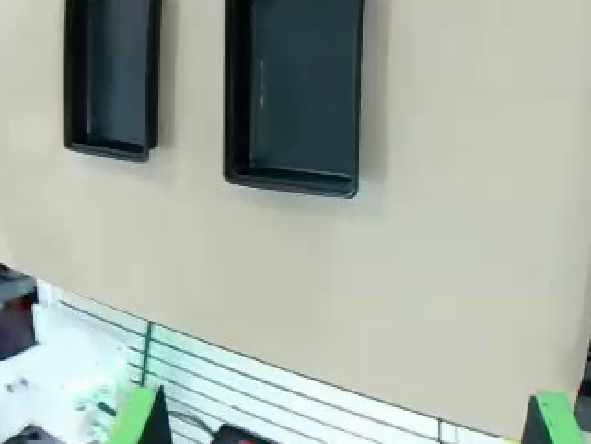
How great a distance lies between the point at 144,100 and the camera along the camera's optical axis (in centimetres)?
66.3

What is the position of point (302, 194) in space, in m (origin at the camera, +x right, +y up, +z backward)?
(0.006, 0.024, -0.569)

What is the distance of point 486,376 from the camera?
0.542m

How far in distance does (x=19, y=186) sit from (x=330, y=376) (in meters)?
0.511

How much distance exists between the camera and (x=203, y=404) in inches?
37.05

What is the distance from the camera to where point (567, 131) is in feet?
1.530

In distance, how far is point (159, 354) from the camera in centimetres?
97.2

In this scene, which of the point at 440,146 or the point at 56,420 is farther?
the point at 56,420

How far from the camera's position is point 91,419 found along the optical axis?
1.004 metres

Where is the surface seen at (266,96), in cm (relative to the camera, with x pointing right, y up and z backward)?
(-2.8, 11.7, -60.6)

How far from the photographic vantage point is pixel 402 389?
59.1cm

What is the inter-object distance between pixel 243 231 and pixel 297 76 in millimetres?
165

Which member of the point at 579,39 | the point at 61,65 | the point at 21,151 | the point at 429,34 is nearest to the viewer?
the point at 579,39

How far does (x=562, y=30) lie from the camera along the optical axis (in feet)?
1.484

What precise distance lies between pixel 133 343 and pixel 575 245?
71.5 centimetres

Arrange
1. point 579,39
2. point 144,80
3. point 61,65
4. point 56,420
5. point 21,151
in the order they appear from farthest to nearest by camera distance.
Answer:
point 56,420
point 21,151
point 61,65
point 144,80
point 579,39

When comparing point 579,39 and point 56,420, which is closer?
point 579,39

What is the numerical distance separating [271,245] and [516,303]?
24.2 centimetres

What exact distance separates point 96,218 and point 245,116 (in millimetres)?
269

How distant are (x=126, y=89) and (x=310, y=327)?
0.327 metres

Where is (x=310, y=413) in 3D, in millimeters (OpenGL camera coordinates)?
(17, -250, -833)

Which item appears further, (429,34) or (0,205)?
(0,205)

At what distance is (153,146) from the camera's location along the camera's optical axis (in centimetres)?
67.1
